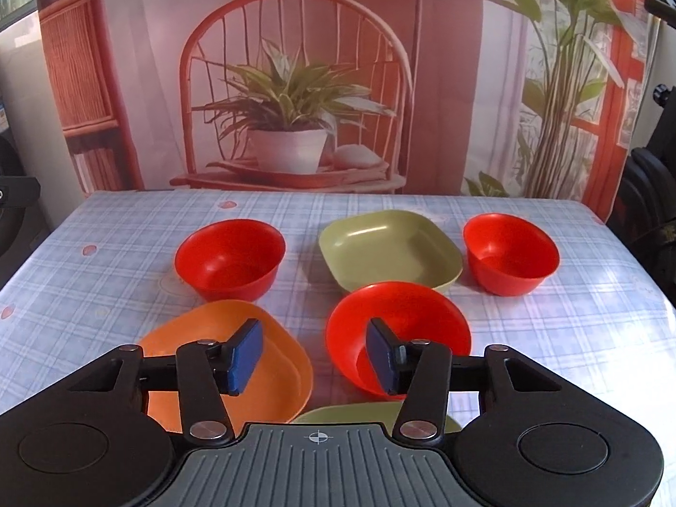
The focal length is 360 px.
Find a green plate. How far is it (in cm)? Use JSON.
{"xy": [384, 413], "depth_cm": 23.5}
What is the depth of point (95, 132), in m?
0.639
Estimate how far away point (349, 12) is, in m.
0.481
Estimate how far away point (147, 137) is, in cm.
64.7
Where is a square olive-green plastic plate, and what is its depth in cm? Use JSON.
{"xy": [390, 245], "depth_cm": 43.6}
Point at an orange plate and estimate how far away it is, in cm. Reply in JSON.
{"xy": [278, 389], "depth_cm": 27.7}
